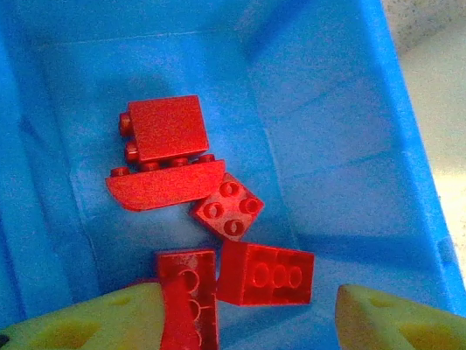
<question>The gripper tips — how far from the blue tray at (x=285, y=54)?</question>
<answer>0.150 metres</answer>
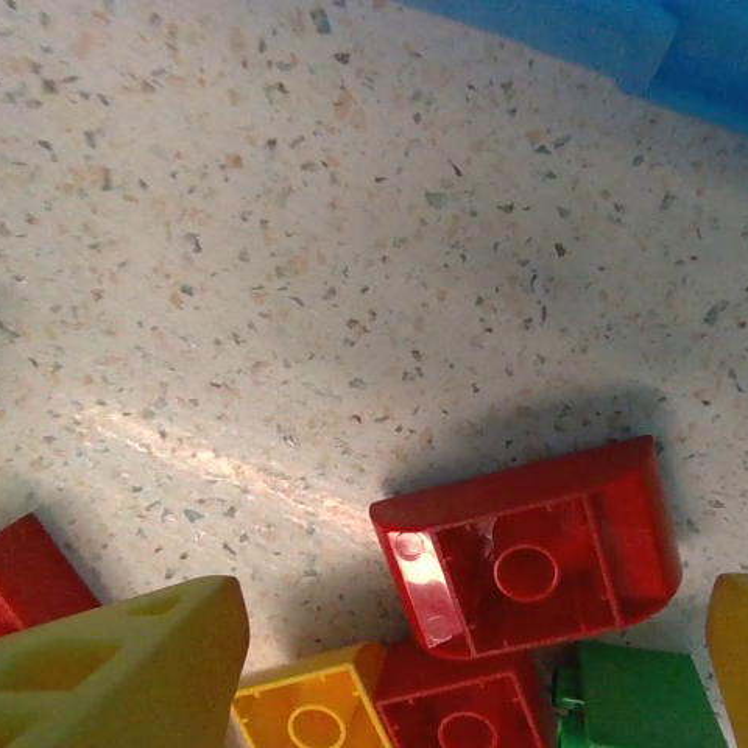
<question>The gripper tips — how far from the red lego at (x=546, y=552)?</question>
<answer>0.033 metres</answer>
